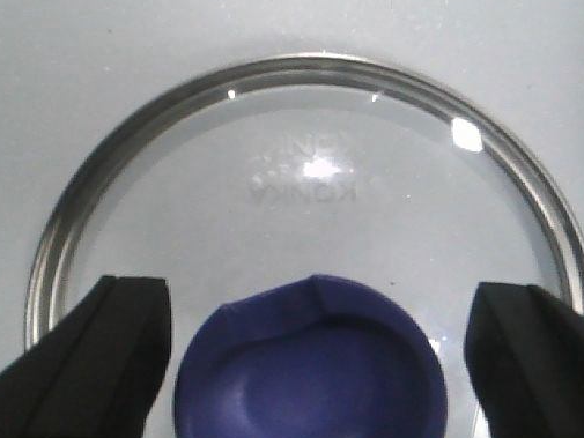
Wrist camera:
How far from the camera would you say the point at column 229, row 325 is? Approx. 128 millimeters.
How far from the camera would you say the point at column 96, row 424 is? Approx. 73 millimeters.
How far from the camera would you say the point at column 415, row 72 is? Approx. 176 millimeters.
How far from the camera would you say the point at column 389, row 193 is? Approx. 180 millimeters.
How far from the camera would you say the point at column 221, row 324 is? Approx. 128 millimeters.
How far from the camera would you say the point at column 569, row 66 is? Approx. 173 millimeters.
